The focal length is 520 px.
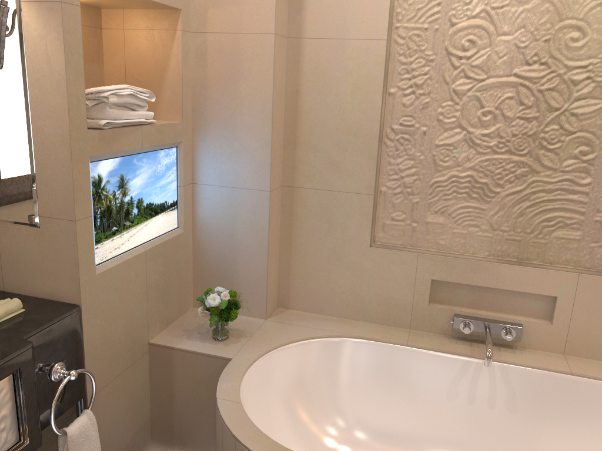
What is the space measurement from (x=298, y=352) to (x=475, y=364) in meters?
0.73

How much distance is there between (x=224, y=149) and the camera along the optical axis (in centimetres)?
226

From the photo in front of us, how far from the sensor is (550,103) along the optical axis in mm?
2013

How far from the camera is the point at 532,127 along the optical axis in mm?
2053

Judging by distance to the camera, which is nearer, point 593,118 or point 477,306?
point 593,118

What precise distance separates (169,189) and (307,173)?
605 mm

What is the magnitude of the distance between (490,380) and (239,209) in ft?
4.16

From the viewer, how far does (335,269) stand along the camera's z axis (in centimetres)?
240

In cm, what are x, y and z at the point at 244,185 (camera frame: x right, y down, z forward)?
(-24, -17, 227)

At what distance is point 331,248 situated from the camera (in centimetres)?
238

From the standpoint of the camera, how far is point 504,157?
211cm

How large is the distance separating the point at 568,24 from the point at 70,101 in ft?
5.79

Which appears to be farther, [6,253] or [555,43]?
[555,43]

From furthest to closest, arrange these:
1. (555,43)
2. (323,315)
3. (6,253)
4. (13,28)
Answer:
(323,315) → (555,43) → (6,253) → (13,28)

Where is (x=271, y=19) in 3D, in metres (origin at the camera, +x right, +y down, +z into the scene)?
(-0.12, -0.82, 2.07)

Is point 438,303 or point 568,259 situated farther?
point 438,303

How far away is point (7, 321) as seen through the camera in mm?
1561

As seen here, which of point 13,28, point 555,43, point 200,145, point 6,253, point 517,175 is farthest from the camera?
point 200,145

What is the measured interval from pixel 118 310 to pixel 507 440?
1.59 meters

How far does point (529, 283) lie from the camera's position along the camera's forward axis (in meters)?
2.17

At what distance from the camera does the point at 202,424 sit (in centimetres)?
216

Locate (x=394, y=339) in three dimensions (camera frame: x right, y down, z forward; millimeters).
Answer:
(403, 495, 2257)

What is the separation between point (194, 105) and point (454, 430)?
174 centimetres
